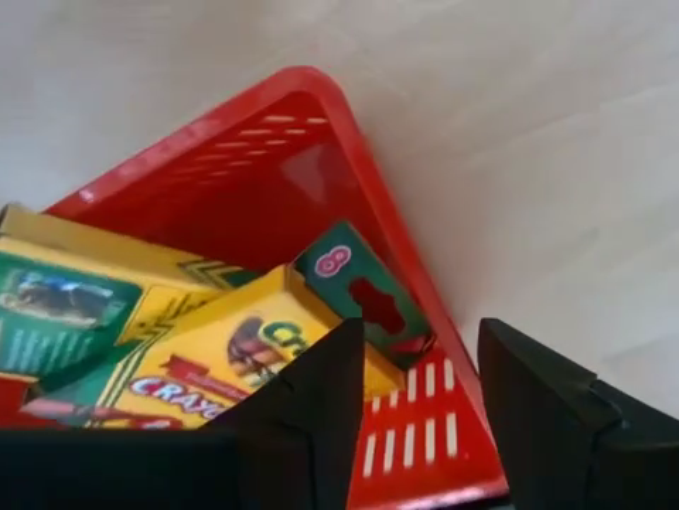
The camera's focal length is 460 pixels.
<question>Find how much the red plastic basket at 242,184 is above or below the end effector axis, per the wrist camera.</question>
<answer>up: 2.5 centimetres</answer>
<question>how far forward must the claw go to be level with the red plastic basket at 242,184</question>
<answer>6.4 centimetres</answer>
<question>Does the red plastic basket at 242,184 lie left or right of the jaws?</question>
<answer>left</answer>
